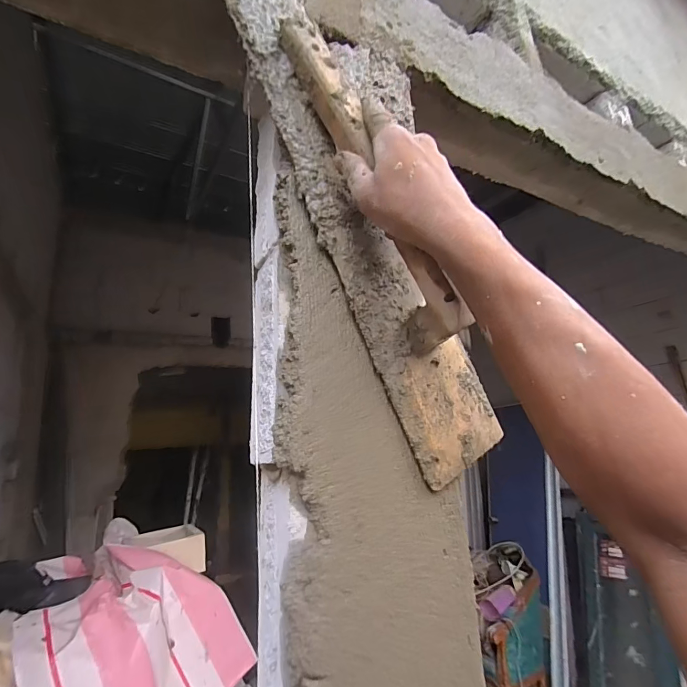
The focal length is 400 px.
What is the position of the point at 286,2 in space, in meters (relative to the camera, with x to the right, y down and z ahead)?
(-0.058, -0.347, 0.401)

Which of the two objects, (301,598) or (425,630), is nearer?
(301,598)

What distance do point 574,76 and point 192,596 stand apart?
61.10 inches

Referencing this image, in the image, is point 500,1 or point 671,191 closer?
point 500,1

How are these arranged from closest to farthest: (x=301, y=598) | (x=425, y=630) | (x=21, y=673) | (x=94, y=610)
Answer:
(x=301, y=598), (x=425, y=630), (x=21, y=673), (x=94, y=610)

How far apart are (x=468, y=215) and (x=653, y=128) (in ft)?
3.78

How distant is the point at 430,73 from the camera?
527 mm

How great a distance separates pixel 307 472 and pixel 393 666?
15.4cm

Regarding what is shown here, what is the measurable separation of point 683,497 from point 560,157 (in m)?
0.69

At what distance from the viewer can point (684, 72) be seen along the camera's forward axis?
1330 mm

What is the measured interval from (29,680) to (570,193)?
59.05 inches

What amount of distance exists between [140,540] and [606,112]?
172.4 cm

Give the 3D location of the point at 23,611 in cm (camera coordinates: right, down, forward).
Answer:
(-72.4, 60.6, 91.0)

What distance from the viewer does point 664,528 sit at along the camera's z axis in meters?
0.22

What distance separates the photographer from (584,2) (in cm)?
92.5

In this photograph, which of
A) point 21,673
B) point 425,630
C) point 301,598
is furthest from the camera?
point 21,673

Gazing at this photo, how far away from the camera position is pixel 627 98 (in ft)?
3.10

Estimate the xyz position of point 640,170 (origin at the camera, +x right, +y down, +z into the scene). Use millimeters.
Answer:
(639, -373, 844)

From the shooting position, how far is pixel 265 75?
366mm

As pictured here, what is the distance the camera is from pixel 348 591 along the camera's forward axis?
301 millimetres

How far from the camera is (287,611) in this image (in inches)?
11.21

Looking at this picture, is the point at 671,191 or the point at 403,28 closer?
the point at 403,28

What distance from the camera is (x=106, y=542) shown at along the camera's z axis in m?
1.17
